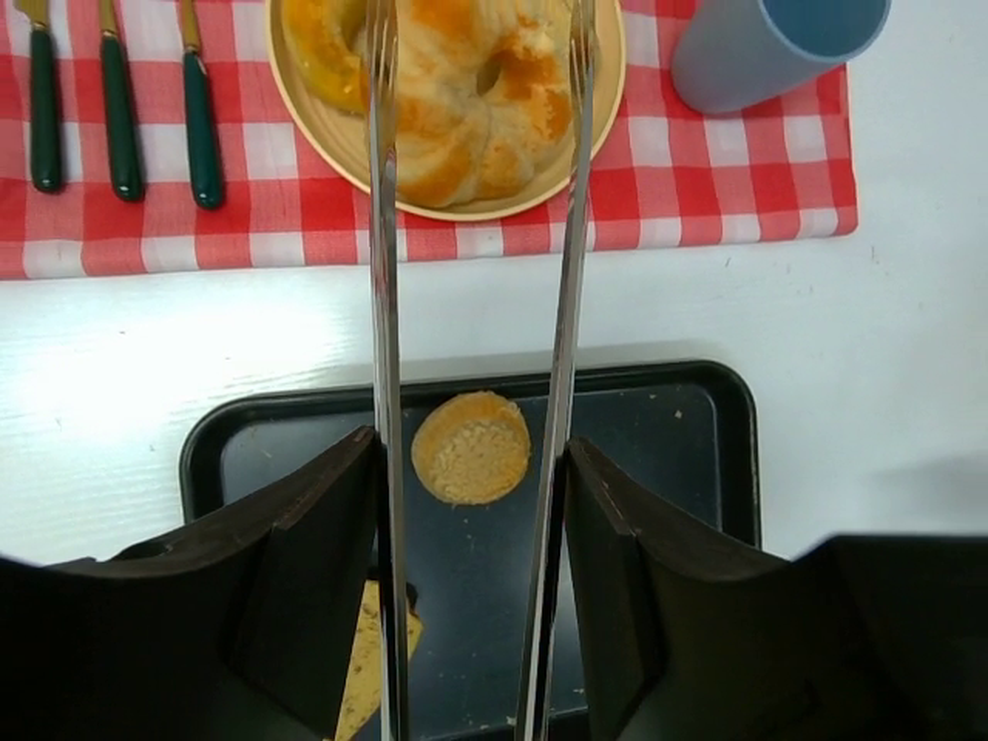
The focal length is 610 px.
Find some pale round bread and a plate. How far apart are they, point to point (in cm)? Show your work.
Pale round bread: pixel (471, 446), depth ≈ 32.9 cm
Plate: pixel (331, 130), depth ≈ 32.7 cm
Offset in the image plane ≈ 18.8 cm
Depth offset = 32.9 − 32.7 = 0.2 cm
Distance = √(offset in the image plane² + depth offset²) = √(18.8² + 0.2²) = 18.8 cm
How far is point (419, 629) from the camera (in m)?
0.34
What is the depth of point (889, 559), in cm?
3.2
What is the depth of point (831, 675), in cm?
3.5
